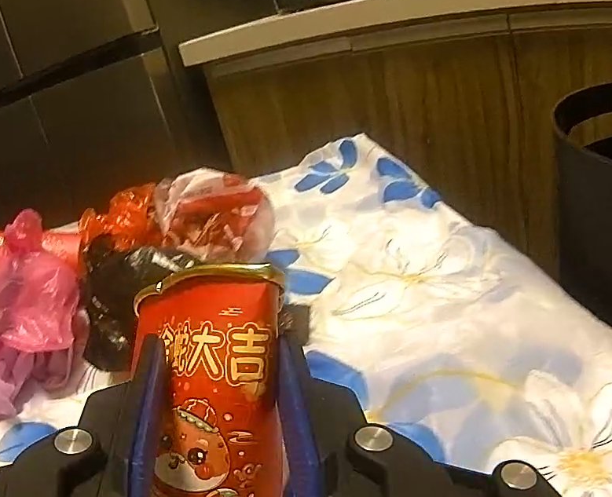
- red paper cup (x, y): (214, 425)
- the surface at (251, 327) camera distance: 11 centimetres
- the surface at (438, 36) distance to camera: 77 centimetres
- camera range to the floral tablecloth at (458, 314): 26 centimetres
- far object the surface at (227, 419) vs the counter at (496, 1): the counter at (496, 1)
